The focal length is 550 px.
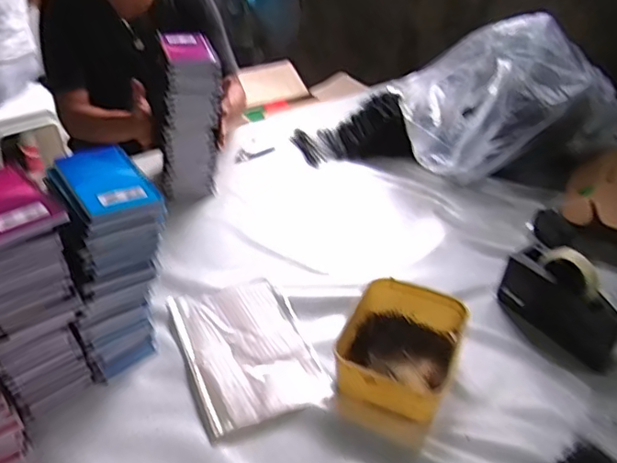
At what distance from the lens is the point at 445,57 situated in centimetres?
135.7

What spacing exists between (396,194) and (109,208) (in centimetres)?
73.6

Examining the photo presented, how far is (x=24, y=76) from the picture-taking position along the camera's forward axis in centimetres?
204.0

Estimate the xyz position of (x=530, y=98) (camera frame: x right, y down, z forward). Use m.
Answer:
(0.489, -0.292, 1.206)

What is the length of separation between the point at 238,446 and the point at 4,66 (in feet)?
6.00

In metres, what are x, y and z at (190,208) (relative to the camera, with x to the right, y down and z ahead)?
(-0.244, -0.046, 1.129)

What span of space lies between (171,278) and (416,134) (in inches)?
24.97

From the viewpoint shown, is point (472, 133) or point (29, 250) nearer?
point (29, 250)

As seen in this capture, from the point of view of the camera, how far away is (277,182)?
48.90 inches

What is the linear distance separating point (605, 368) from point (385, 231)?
48.0 cm

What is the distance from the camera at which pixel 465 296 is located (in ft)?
3.18

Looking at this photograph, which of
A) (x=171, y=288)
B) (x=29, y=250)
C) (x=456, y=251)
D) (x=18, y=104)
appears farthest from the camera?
(x=18, y=104)

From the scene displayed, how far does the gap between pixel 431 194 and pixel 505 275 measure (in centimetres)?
32.4

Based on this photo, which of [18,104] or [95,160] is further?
[18,104]

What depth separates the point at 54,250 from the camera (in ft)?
1.94

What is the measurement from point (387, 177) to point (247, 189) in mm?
319

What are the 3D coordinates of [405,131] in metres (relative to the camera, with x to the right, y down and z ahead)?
(0.223, -0.230, 1.261)

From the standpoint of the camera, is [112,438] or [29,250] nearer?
[29,250]

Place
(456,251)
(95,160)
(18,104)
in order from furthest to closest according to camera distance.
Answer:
(18,104) > (456,251) > (95,160)

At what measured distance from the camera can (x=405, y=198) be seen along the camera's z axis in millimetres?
1199

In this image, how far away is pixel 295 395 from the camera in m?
0.76

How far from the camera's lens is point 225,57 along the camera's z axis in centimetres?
142.7

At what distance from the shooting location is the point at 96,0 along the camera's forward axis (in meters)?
1.17
